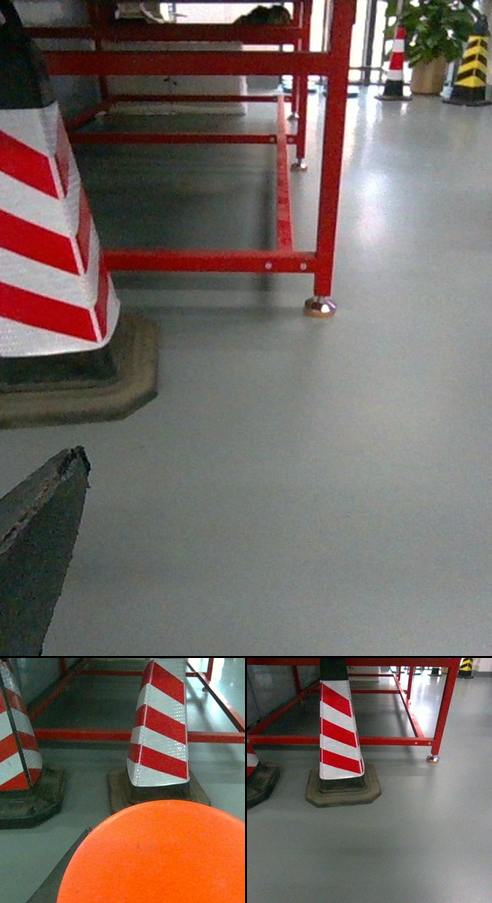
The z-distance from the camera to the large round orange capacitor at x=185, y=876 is 75 mm.
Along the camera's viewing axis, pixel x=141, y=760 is 935 mm out.
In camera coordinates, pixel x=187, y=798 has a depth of 1008 mm.
